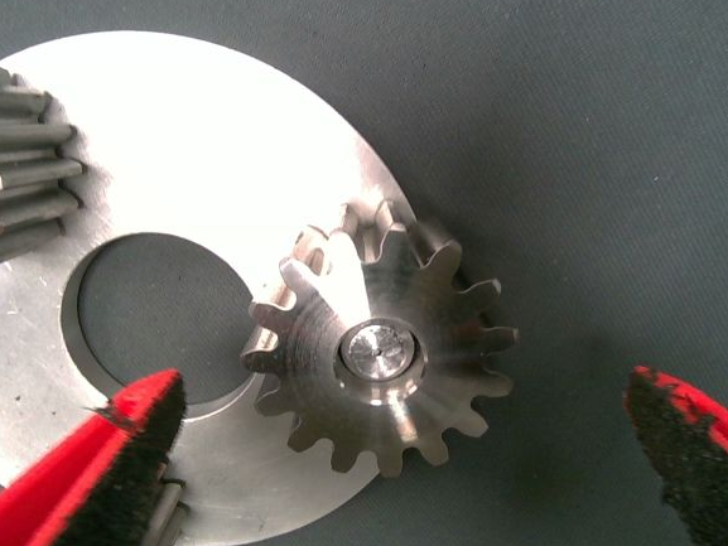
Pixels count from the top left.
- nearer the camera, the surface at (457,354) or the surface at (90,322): surface at (457,354)
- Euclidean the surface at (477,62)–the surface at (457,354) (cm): 7
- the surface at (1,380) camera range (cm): 13
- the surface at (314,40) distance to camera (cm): 11
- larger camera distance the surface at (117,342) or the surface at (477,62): surface at (117,342)
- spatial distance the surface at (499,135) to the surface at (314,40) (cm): 5
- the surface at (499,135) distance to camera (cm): 12
